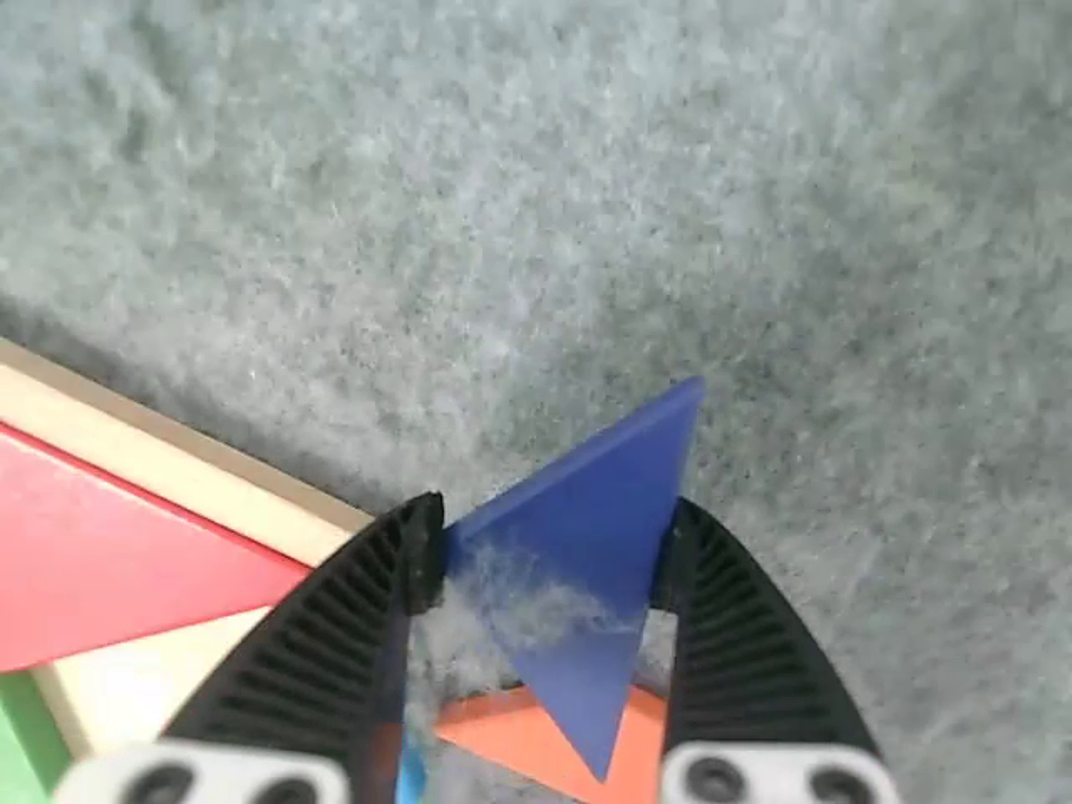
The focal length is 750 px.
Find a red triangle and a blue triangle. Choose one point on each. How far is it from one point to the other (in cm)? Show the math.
Red triangle: at (106, 565), depth: about 13.4 cm
Blue triangle: at (593, 515), depth: about 12.1 cm
Gap across the image: about 8.6 cm
Depth gap = 13.4 - 12.1 = 1.3 cm
Total distance = sqrt(gap across the image^2 + depth gap^2) = sqrt(8.6^2 + 1.3^2) = 8.7 cm
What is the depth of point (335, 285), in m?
0.130
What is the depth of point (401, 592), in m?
0.106
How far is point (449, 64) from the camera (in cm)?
12.0
